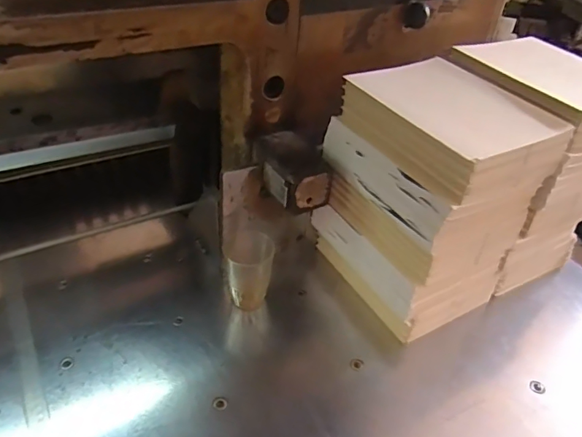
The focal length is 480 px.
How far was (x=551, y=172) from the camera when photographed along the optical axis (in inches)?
21.68

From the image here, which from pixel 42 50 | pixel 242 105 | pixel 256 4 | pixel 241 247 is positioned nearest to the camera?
pixel 42 50

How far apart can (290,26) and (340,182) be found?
0.200 metres

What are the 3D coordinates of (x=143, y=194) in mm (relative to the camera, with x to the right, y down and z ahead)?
(-278, -45, 912)

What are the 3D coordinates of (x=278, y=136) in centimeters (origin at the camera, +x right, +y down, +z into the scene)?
(-1.7, -10.8, 63.7)

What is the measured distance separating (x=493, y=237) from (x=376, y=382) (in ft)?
0.824

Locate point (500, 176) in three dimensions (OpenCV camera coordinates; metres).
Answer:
(0.218, -0.044, 0.499)

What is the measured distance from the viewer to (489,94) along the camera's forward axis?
550 millimetres

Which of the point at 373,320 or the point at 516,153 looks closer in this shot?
the point at 516,153

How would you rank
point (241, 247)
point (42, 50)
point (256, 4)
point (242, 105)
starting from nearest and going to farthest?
point (42, 50) < point (256, 4) < point (242, 105) < point (241, 247)

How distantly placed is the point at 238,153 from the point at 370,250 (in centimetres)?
21.9

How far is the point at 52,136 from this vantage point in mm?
616

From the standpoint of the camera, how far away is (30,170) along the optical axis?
0.668m

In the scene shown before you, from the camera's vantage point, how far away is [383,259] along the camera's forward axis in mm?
596

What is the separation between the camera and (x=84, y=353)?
22.97 inches

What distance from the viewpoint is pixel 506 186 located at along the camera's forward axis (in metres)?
0.520

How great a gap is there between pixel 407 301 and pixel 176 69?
0.400 m

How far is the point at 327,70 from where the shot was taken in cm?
62.2

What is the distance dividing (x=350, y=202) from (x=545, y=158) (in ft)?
0.753

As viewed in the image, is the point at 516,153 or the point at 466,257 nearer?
the point at 516,153

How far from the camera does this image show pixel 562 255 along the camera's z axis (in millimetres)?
722

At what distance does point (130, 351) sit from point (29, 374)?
0.110m

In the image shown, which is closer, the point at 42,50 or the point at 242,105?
the point at 42,50
